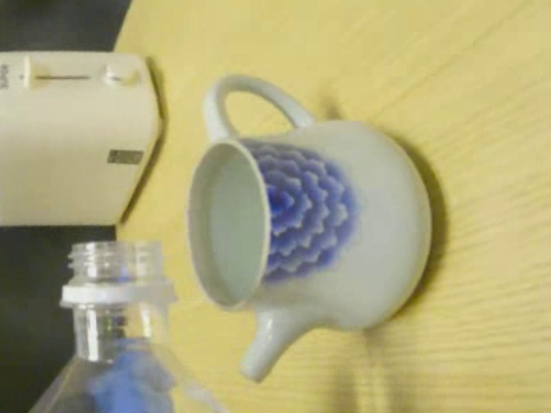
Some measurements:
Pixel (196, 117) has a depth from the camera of 33 cm.
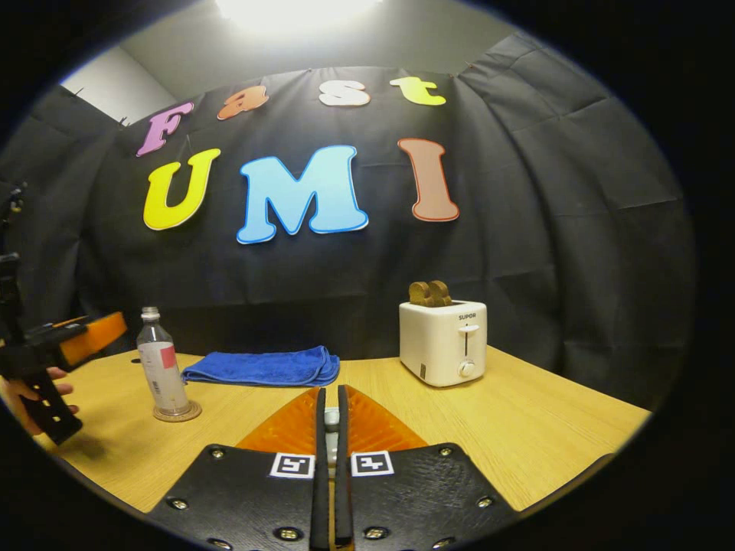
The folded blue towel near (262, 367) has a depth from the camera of 48 cm.
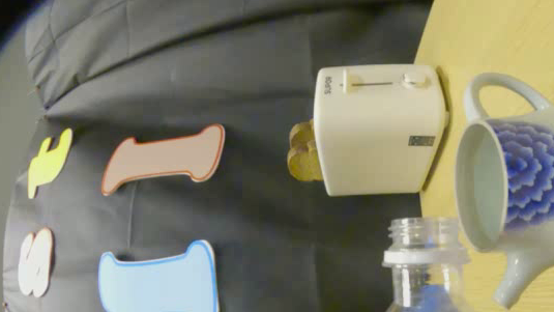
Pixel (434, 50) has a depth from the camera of 42 cm.
